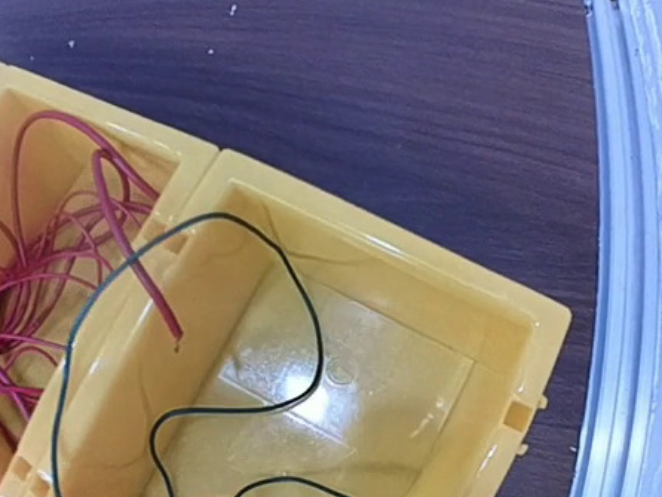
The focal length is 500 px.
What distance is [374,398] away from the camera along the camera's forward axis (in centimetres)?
20.2

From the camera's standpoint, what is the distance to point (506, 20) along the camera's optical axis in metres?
0.269

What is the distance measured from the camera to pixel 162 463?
19.5cm

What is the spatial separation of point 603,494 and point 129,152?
0.262 metres

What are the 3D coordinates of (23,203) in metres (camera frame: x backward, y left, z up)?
(-0.210, 0.147, 0.023)

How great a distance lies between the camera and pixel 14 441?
19.9cm

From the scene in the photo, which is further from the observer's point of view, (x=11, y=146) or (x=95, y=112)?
(x=11, y=146)

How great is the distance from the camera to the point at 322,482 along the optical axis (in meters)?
0.191

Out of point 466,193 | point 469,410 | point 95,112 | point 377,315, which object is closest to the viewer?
point 95,112

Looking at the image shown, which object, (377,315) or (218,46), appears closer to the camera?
(377,315)

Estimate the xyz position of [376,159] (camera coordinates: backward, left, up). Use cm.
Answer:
(-24.1, -2.2, 4.3)

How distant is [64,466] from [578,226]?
0.234m

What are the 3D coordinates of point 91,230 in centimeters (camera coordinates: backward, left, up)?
(-23.1, 11.9, 1.0)

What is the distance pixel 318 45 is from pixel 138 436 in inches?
8.61

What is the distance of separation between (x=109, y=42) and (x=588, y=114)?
0.949 ft

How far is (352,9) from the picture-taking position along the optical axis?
276 mm

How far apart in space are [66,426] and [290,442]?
0.096m

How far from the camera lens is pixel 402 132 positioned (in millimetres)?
245

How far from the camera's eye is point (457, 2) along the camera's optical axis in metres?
0.275

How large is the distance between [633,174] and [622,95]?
5.4 cm

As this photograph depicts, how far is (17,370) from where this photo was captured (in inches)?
8.31

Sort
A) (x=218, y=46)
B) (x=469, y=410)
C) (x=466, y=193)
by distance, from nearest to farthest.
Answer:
(x=469, y=410), (x=466, y=193), (x=218, y=46)

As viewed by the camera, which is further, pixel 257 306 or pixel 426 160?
pixel 426 160
